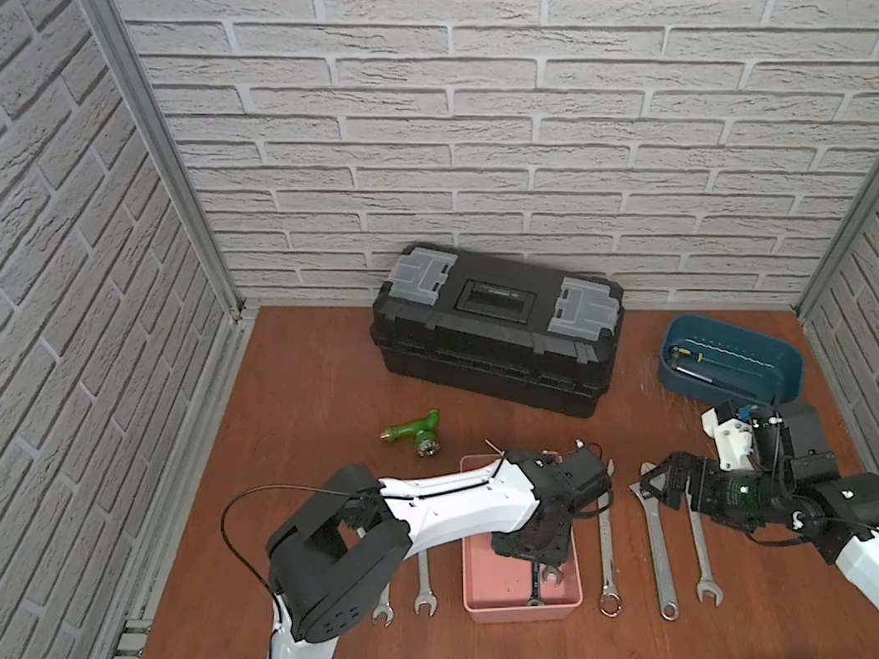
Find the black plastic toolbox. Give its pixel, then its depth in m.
(446, 319), 0.972 m
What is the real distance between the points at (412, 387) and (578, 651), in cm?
51.9
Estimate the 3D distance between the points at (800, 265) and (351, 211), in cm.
87.8
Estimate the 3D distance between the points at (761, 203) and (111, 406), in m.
1.119
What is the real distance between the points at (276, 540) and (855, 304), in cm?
108.1
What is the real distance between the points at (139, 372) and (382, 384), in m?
0.389
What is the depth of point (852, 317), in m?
1.122
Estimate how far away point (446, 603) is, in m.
0.856
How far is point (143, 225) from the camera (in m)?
0.951
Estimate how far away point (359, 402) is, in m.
1.081
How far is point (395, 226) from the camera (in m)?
1.118
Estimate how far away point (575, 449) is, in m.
0.736
